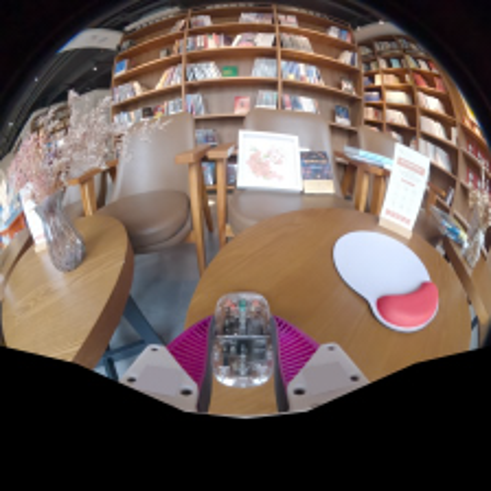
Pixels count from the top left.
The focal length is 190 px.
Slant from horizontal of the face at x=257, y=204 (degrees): 1 degree
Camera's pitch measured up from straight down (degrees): 53 degrees
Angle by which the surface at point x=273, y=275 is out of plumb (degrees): 90 degrees
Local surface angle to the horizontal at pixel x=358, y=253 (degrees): 1 degree
